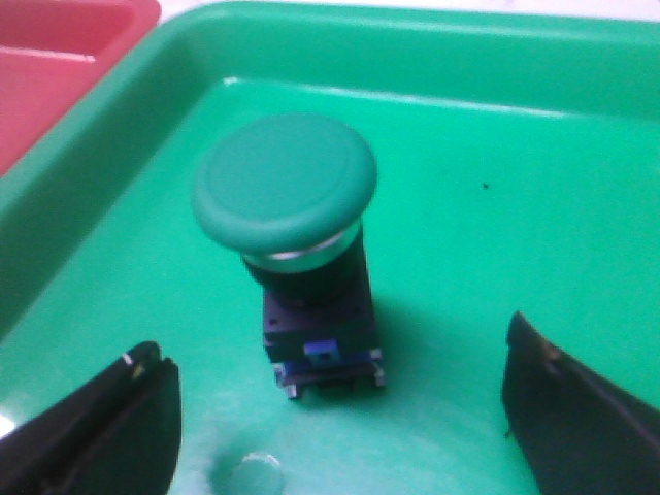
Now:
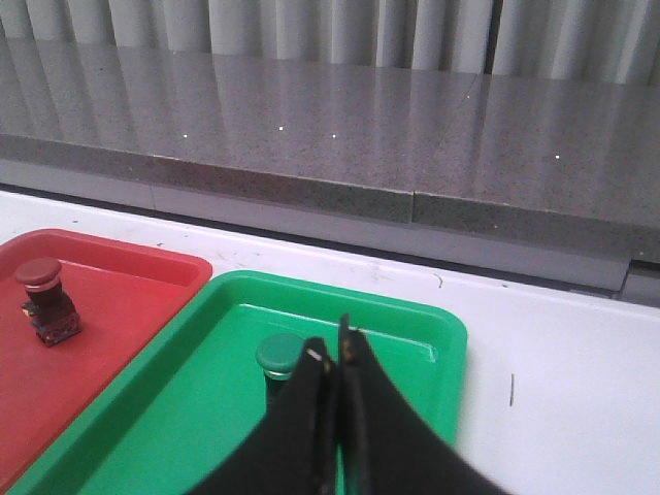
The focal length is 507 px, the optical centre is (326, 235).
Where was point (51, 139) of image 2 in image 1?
out of view
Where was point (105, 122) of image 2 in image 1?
out of view
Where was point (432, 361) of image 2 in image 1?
out of view
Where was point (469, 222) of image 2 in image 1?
out of view
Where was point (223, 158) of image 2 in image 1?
out of view
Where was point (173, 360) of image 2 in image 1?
[68, 205]
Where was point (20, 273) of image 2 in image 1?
out of view
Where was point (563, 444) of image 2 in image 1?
out of view
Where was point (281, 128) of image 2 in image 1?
out of view
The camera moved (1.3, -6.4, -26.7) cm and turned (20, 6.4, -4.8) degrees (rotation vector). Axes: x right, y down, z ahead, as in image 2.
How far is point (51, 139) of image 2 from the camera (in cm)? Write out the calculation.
In image 1: out of view, so can't triangulate
Depth by eye ≈ 70.5 cm
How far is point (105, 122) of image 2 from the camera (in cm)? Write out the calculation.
In image 1: out of view, so can't triangulate
Depth by eye ≈ 77.1 cm
